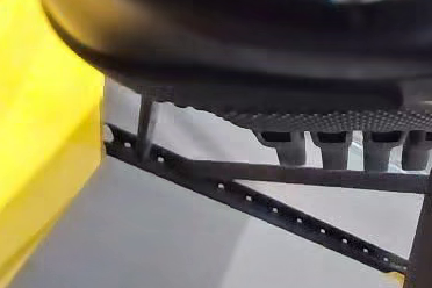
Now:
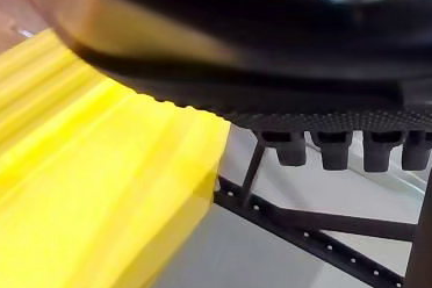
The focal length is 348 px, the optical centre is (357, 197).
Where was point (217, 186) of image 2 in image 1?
[109, 135]
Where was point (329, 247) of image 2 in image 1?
[247, 198]
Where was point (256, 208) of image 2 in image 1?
[160, 160]
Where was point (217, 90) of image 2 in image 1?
on the gripper
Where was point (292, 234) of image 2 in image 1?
[203, 185]
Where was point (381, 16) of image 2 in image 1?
on the gripper
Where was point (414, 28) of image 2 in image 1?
on the gripper
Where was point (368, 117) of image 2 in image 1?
on the gripper
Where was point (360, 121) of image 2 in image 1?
on the gripper
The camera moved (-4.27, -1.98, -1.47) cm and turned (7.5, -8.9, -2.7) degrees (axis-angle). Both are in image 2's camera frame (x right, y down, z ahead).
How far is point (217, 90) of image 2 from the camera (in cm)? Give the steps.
In image 1: it moves with the camera, so can't triangulate
Estimated depth ≈ 5.7 cm
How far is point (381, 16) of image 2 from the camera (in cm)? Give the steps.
In image 1: it moves with the camera, so can't triangulate
Estimated depth ≈ 4.4 cm
